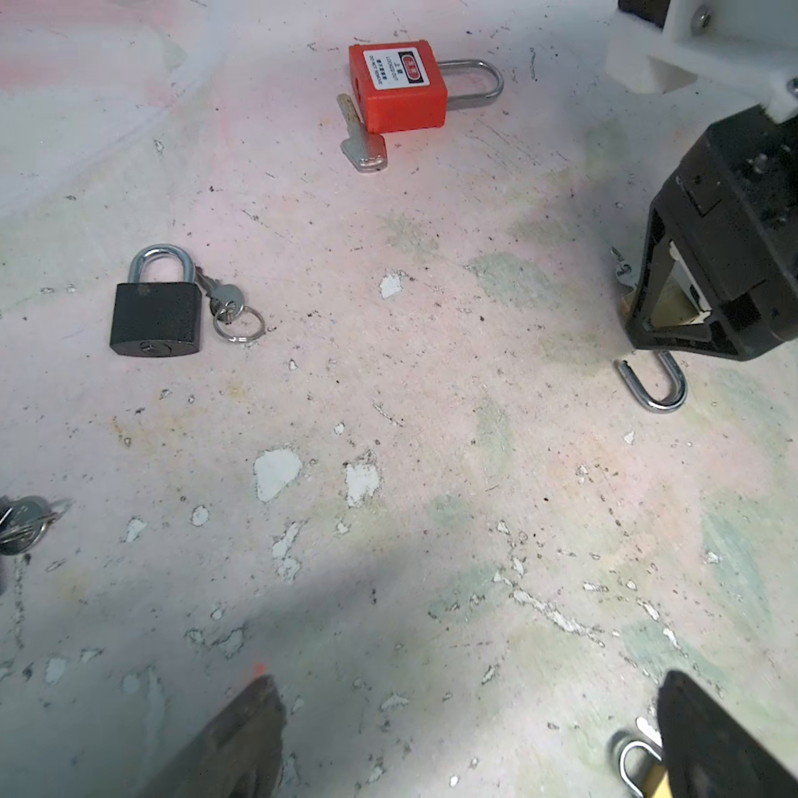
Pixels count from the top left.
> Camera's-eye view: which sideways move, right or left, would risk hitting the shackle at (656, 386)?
right
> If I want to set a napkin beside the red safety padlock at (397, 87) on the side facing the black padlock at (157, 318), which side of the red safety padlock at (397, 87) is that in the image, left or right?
left
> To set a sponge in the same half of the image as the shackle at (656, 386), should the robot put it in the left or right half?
right
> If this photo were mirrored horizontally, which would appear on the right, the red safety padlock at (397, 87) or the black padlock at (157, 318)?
the black padlock
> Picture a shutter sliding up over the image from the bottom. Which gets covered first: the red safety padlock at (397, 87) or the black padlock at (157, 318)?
the black padlock
